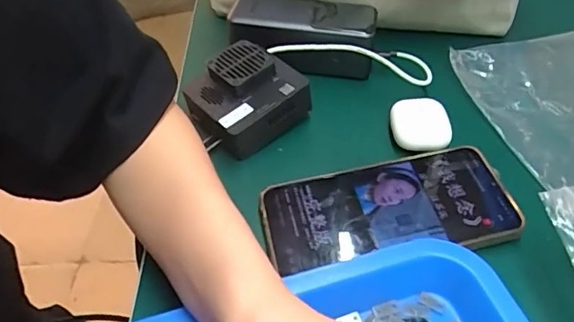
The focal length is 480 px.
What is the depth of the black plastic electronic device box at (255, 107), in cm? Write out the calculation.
Edge pixels: (208, 61), (287, 131)
Actual size ≈ 8.3 cm
Size in the image = √((287 - 208)² + (131 - 61)²) = 106 px
Distance = focal length · actual size / size in the image = 480 · 8.3 / 106 = 37.6 cm
